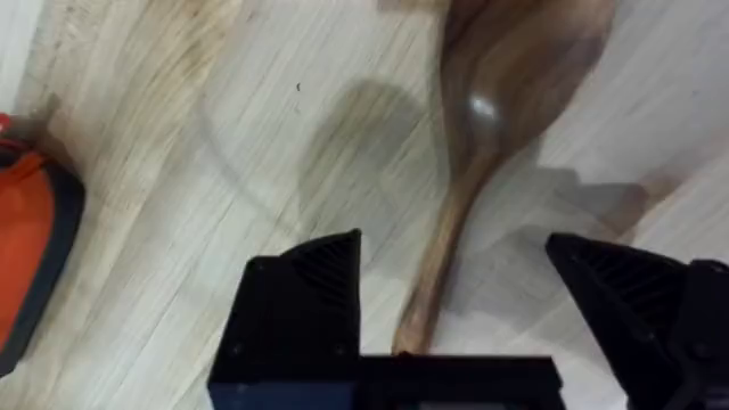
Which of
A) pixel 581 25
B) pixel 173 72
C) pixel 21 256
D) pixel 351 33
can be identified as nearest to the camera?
pixel 581 25

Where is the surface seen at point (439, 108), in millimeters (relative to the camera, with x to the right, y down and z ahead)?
(40, -51, 211)

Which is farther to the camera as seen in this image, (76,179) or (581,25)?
(76,179)

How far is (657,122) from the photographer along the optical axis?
0.198 m

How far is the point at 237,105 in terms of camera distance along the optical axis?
0.226m

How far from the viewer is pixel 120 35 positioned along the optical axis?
0.724ft

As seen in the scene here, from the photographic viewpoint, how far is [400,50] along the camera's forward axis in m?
0.203

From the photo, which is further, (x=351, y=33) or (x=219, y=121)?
(x=219, y=121)

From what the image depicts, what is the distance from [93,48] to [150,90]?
0.036 meters

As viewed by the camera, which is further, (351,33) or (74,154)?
(74,154)

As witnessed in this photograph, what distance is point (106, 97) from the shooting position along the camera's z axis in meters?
0.236

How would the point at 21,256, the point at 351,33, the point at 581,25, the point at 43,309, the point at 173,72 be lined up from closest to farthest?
the point at 581,25, the point at 351,33, the point at 173,72, the point at 21,256, the point at 43,309

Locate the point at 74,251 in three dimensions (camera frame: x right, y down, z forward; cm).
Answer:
(-19.8, 2.9, 28.6)

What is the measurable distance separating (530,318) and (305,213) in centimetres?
15.1

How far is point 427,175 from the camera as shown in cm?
22.6

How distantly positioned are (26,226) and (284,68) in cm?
17.2

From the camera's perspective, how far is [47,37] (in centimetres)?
22.7

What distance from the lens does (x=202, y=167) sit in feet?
0.805

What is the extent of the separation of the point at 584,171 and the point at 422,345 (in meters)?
0.137

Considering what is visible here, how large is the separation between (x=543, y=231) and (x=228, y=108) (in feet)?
0.612

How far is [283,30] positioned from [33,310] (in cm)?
26.7

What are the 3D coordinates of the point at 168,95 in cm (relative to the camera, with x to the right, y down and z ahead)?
(-10.7, -6.3, 23.0)

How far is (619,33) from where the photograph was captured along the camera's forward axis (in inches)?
7.33
